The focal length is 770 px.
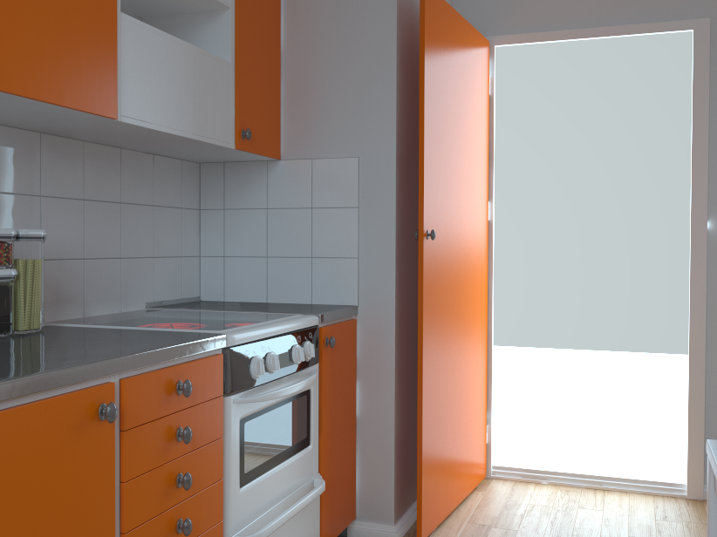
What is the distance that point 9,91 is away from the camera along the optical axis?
1.67 m

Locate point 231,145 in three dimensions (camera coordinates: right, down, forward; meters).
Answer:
(-0.43, -0.42, 2.61)

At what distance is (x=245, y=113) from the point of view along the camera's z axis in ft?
8.78

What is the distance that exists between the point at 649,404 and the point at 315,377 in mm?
9310

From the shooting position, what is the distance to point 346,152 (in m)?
2.87

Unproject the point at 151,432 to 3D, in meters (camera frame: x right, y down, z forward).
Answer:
(-0.44, 0.35, 1.65)

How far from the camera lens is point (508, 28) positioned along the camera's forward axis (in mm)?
3562

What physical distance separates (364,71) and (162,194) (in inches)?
34.2

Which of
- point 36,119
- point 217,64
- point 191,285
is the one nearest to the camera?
point 36,119

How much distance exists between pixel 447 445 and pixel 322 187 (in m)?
1.12

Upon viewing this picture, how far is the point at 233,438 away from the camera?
1.99 meters

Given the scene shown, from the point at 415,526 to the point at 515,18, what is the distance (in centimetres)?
228

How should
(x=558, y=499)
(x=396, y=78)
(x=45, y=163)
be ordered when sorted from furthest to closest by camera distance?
(x=558, y=499) → (x=396, y=78) → (x=45, y=163)

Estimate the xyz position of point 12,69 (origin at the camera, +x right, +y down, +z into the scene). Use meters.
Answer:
(-0.75, -0.43, 1.68)

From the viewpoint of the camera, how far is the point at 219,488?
1.92 m

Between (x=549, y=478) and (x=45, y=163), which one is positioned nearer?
(x=45, y=163)

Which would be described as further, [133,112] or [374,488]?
[374,488]

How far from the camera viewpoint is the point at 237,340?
200cm

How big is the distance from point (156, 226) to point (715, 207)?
7.59 ft

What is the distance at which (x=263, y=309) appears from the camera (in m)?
2.70

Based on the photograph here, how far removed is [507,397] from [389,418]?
8623 mm

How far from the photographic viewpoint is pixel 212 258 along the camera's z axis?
10.1ft

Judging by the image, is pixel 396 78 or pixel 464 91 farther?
pixel 464 91
